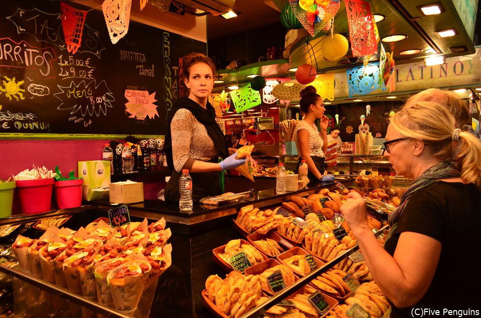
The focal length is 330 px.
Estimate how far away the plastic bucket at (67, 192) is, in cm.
330.1
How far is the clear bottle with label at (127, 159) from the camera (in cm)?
416.4
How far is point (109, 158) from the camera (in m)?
4.039
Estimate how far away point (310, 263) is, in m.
1.843
